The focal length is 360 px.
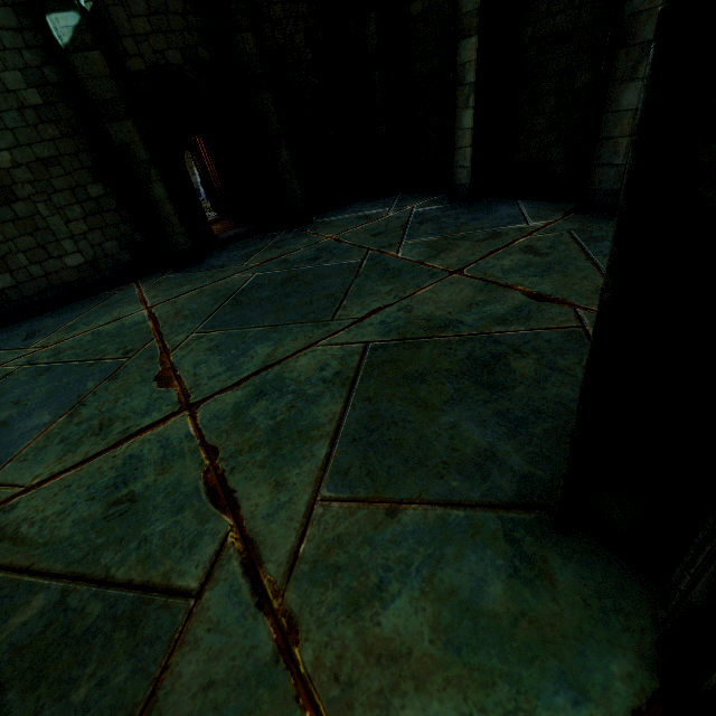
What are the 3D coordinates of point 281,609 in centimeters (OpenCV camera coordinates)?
(-47, 154, 220)

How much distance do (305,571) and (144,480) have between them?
189 centimetres

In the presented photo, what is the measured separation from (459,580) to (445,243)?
593cm

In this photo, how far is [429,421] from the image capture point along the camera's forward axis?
10.5 feet

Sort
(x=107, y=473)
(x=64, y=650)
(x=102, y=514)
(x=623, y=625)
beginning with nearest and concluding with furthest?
(x=623, y=625) → (x=64, y=650) → (x=102, y=514) → (x=107, y=473)

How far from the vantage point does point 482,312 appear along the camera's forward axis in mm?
4531

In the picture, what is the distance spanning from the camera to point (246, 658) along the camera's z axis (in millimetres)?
2025

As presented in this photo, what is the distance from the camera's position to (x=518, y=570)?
2.12 m

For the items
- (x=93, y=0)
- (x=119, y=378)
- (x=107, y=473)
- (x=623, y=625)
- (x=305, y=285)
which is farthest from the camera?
(x=93, y=0)

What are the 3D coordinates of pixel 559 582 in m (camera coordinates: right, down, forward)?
(1.14, 1.27, 2.03)

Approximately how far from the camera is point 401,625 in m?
2.01

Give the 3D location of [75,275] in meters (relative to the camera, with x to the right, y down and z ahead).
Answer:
(-6.61, -1.93, 8.38)

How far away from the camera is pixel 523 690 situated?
1705mm

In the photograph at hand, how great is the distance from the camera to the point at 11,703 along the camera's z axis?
2.07 metres

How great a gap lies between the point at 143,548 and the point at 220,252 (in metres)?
8.25

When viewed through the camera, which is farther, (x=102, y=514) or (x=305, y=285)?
(x=305, y=285)

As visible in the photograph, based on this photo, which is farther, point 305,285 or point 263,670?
point 305,285

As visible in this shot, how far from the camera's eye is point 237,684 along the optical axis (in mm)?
1938

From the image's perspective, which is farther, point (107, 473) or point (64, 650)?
point (107, 473)

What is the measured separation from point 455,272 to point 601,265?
1.95 metres

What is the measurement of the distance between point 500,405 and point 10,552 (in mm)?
4290

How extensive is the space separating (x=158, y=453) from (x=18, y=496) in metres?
1.34

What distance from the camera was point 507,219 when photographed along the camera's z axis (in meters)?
7.21
